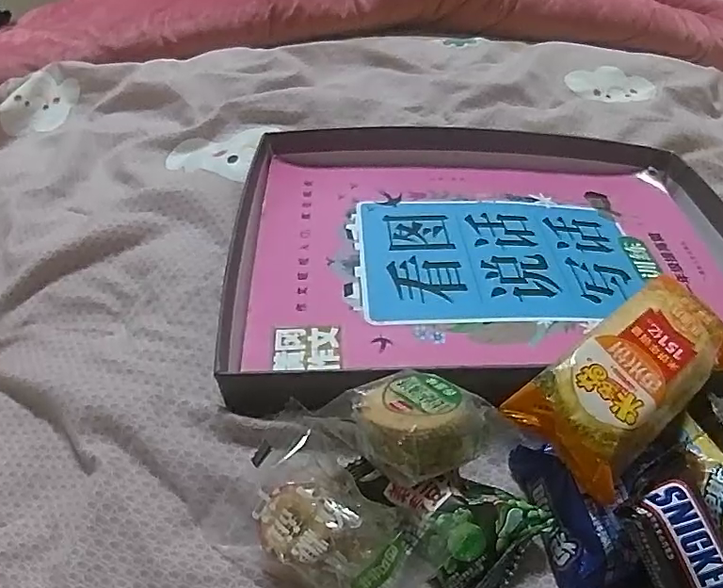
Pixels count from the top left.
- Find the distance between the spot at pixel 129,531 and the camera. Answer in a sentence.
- The z-distance from the camera to the spot at pixel 129,531 is 18.5 cm.
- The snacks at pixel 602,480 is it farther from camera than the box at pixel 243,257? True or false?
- false
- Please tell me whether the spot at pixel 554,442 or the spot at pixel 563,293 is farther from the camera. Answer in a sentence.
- Comparing the spot at pixel 563,293 and the spot at pixel 554,442, the more distant object is the spot at pixel 563,293.
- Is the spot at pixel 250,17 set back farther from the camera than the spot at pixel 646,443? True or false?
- true
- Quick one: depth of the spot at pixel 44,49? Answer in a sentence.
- From the viewpoint of this photo, the spot at pixel 44,49 is 60.8 cm away.
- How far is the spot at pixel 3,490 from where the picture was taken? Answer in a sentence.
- From the lens, the spot at pixel 3,490 is about 20.2 cm away.
